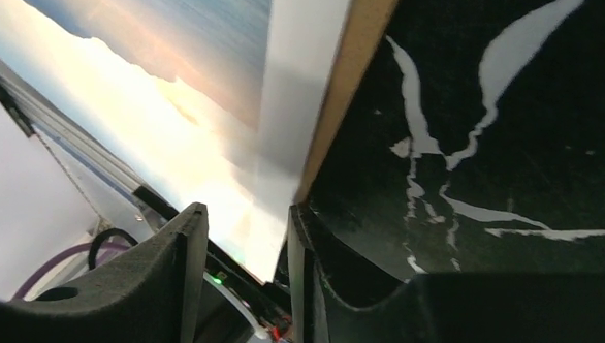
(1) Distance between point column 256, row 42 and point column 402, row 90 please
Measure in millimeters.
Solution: 38 mm
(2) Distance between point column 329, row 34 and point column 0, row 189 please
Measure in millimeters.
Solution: 511 mm
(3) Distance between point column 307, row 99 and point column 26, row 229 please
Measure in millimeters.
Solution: 543 mm
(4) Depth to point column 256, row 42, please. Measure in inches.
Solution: 4.3 in
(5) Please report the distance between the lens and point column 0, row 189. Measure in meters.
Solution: 0.469 m
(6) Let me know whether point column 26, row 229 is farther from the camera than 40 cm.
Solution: yes
